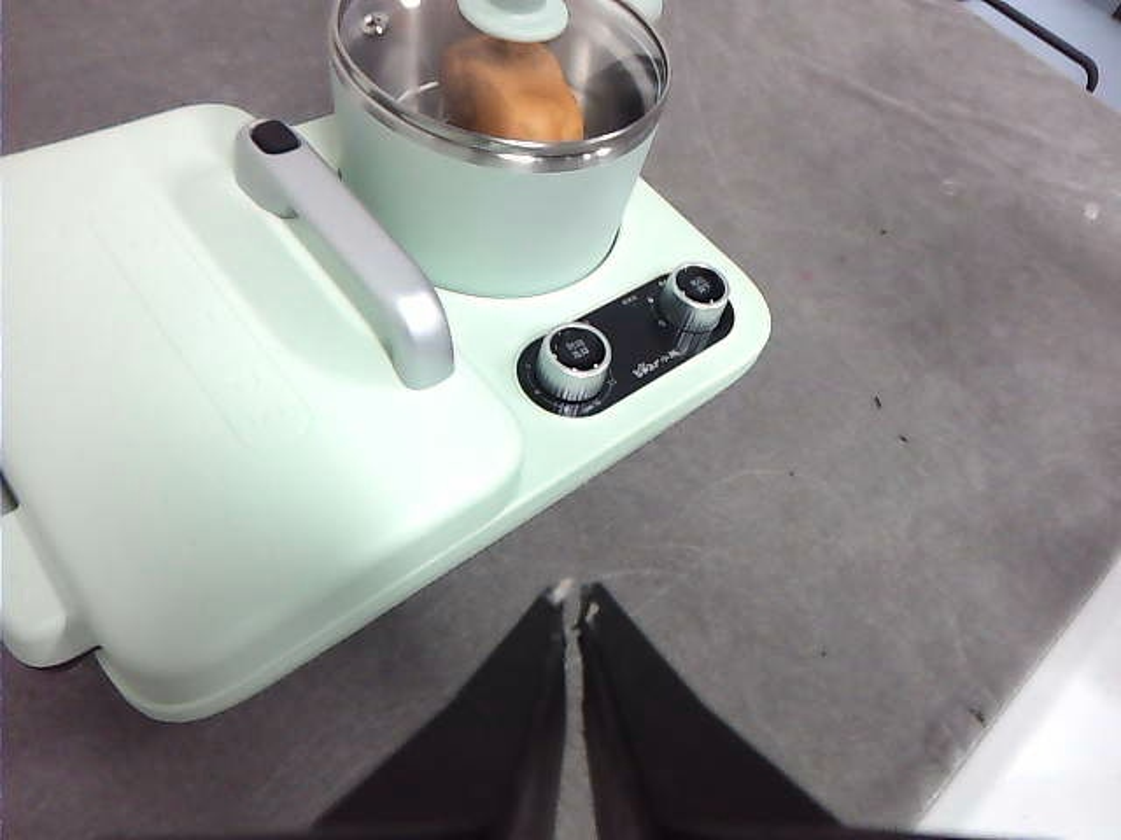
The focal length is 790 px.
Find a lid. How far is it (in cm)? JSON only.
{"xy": [394, 48], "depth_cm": 35.8}
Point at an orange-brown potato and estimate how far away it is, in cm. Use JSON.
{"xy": [508, 91], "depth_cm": 36.1}
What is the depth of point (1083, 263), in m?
0.60
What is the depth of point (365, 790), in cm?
7.3
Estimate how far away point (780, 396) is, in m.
0.47
